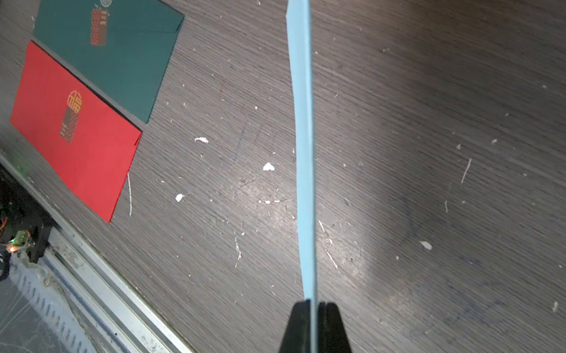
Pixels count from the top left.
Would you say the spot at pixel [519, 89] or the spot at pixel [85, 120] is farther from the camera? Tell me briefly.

That would be the spot at pixel [85, 120].

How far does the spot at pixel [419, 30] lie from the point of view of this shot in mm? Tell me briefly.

About 192 millimeters.

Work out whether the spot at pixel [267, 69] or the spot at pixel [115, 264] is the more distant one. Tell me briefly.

the spot at pixel [115, 264]

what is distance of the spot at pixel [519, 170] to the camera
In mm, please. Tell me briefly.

Maybe 173 millimeters.

